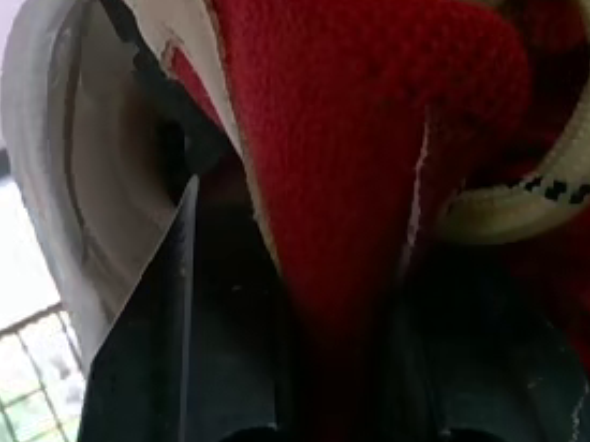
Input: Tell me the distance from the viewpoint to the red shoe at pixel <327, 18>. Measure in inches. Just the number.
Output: 2
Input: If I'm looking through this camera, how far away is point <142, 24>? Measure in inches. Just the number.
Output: 3
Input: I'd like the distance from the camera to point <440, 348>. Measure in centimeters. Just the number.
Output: 7
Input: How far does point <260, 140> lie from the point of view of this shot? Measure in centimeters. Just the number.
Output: 7
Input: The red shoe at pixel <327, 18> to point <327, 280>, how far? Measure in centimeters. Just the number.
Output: 2
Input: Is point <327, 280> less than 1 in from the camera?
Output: nope
